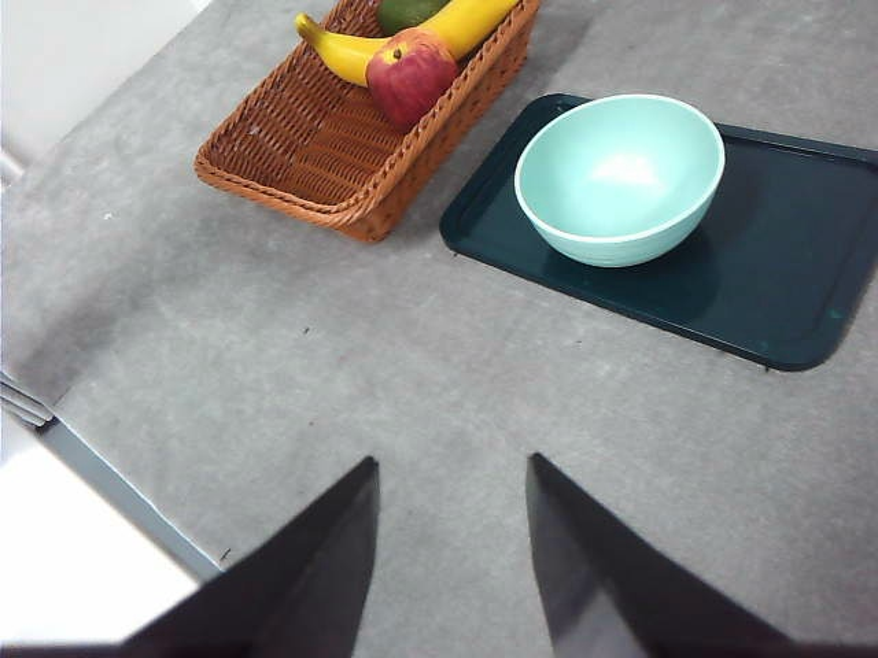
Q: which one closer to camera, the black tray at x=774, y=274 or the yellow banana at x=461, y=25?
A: The black tray
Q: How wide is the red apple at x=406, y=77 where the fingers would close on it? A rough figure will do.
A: 7 centimeters
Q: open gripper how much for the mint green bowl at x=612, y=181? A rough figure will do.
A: 12 centimeters
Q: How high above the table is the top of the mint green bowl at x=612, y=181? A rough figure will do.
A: 6 centimeters
